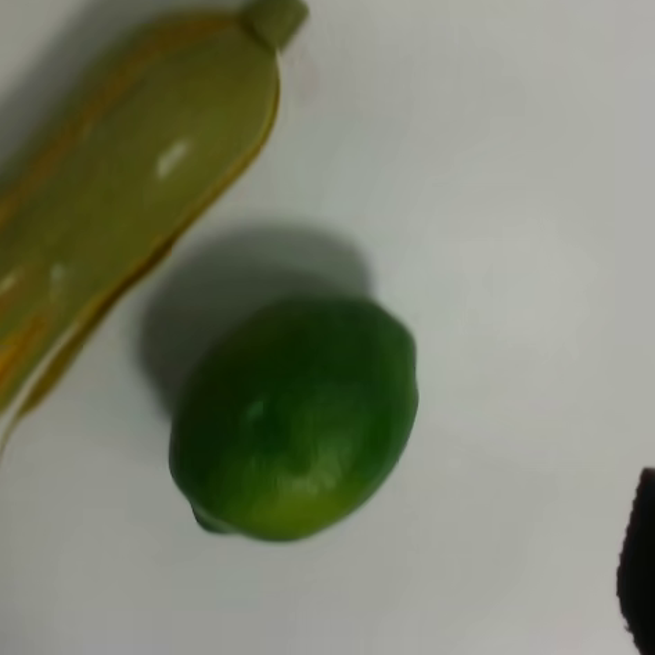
Q: To crop the corn out of this picture while leaving the lime in, which edge, left or right, should the crop come from? Format: JSON
A: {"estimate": "left"}
Q: If the lime and the corn traded places, would the lime then be on the right or left of the corn in the photo? Format: JSON
A: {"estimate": "left"}
Q: Moving your eyes upward from the bottom of the picture, which do you hit first: the corn or the lime? Format: JSON
A: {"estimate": "the lime"}
